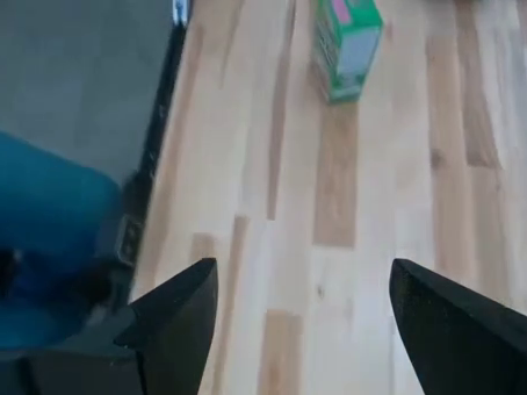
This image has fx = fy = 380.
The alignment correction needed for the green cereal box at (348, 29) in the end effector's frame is 6.3 centimeters to the right and 9.4 centimeters up.
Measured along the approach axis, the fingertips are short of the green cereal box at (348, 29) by 30.4 centimeters.
